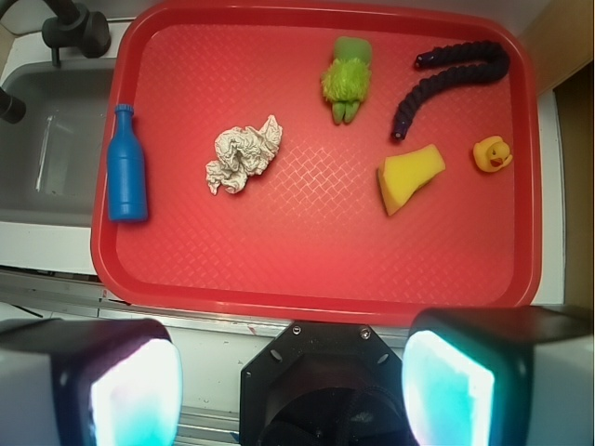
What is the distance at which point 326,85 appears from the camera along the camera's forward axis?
28.3 cm

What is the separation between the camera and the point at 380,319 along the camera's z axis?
0.27 m

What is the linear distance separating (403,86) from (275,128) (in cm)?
13.7

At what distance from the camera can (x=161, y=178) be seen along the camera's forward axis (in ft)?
0.98

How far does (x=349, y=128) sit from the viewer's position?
0.968 feet

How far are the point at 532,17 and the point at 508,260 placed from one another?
24.5cm

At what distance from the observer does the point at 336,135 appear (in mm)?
295

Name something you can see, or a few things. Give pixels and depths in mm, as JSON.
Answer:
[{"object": "small yellow duck", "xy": [492, 155], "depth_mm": 267}, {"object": "red tray", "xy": [307, 260], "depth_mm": 286}, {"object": "green animal", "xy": [347, 78], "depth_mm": 271}, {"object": "dark blue worm plush", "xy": [452, 80], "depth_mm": 284}, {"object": "yellow sponge", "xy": [408, 177], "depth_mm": 262}, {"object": "blue bottle", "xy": [126, 175], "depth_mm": 273}]

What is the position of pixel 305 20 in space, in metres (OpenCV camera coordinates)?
(0.023, -0.211, 0.303)

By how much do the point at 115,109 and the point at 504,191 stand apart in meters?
0.38

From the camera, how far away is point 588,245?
0.26 metres

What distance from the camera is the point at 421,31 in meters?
0.30

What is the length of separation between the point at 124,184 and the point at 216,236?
0.10 metres

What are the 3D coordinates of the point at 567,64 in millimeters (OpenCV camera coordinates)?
(251, -144, 235)

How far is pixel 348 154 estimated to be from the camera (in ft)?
0.96
